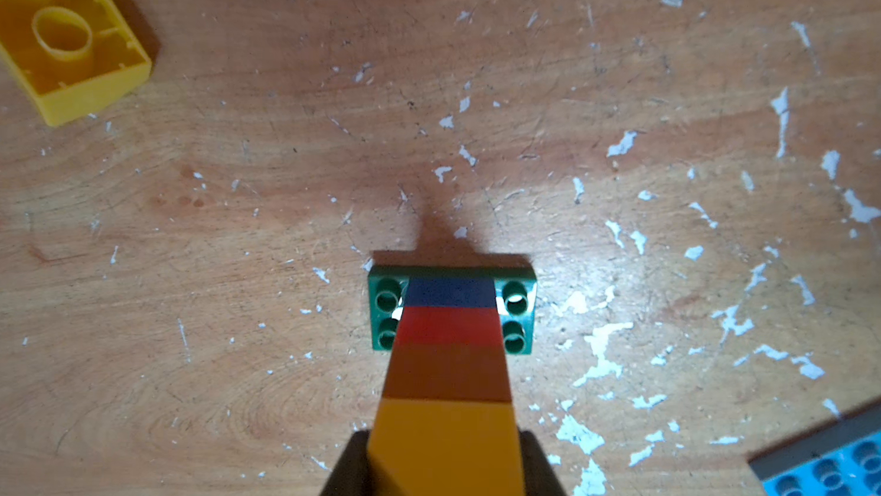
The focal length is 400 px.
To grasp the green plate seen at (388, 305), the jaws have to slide left.
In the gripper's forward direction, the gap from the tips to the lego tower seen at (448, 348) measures two centimetres.
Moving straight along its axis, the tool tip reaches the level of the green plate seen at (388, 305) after six centimetres.
